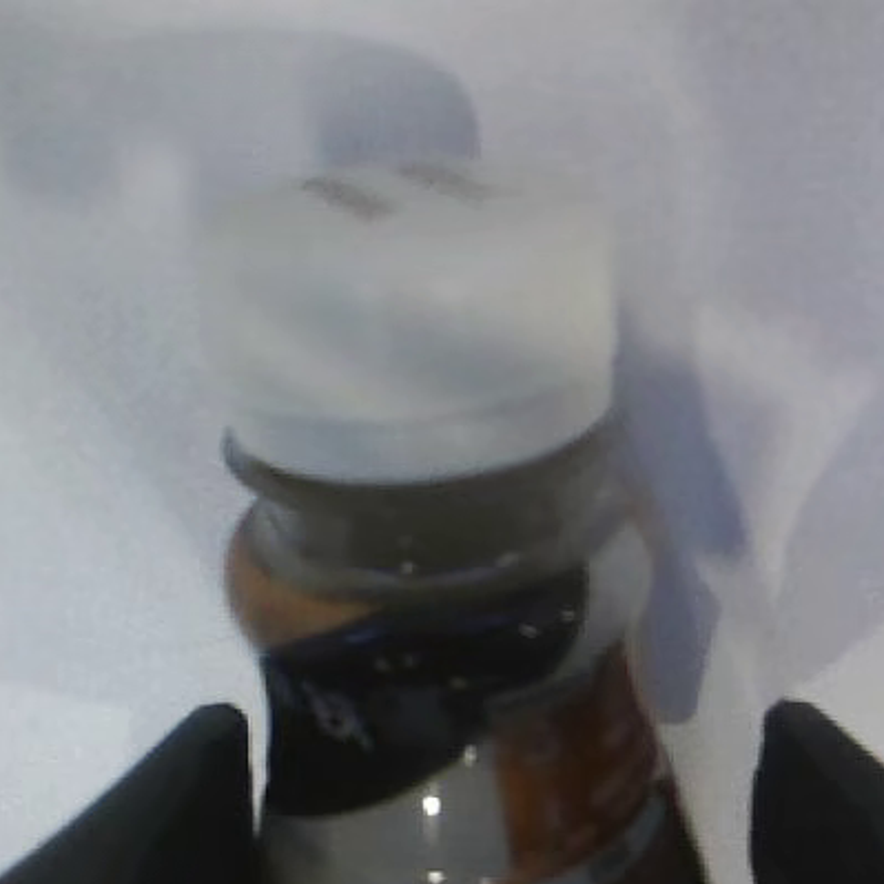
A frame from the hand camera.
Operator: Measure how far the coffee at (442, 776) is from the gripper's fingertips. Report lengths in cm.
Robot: 3.6
